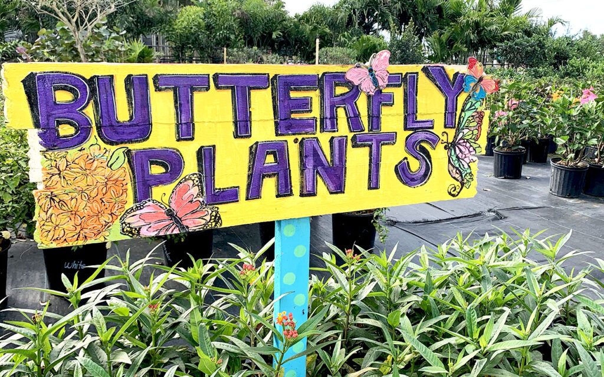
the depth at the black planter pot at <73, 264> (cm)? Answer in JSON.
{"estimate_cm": 267.5}
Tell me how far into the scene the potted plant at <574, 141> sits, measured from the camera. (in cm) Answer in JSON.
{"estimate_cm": 440.7}
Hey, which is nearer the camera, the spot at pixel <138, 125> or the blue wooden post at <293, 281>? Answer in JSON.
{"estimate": "spot at pixel <138, 125>"}
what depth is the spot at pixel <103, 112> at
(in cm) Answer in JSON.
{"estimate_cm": 121.6}
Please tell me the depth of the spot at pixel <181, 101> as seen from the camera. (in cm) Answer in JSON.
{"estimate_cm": 127.0}
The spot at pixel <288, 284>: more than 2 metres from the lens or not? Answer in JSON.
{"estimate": false}
